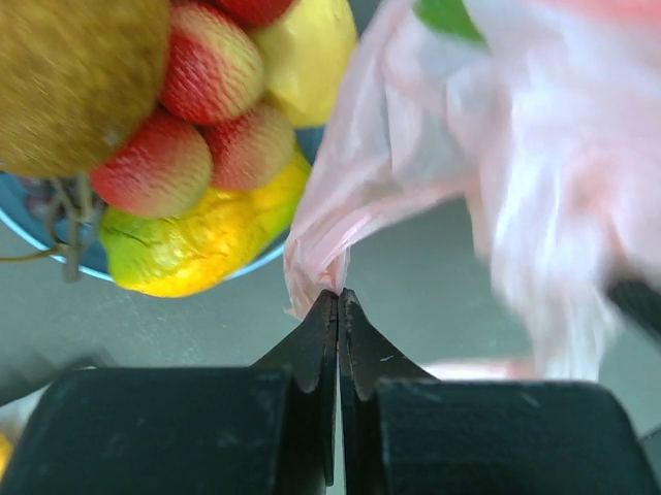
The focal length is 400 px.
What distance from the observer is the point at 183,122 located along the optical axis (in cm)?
13.3

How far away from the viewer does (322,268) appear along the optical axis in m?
0.133

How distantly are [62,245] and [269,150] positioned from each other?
0.103m

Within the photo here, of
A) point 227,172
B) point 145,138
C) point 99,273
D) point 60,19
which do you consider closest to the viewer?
point 60,19

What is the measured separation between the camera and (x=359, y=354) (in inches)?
3.54

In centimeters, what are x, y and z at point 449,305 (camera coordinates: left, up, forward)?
(-7.7, -3.9, 27.3)

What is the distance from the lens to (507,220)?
0.703 feet

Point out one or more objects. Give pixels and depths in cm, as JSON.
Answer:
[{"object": "fruits", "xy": [207, 119], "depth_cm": 13.0}, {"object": "blue plate", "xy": [41, 239], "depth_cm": 20.4}]

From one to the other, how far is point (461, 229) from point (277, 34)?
0.545 ft

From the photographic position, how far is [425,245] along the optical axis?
26.1 cm

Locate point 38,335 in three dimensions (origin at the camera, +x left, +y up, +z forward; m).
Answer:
(0.179, -0.053, 0.240)

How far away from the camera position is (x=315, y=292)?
0.139m

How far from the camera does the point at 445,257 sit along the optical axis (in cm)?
26.4

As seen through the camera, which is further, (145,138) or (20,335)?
(20,335)

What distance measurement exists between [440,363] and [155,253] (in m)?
0.203

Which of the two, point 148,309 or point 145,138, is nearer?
point 145,138

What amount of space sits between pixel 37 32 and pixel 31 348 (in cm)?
22.8

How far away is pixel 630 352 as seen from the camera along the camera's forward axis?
302 mm
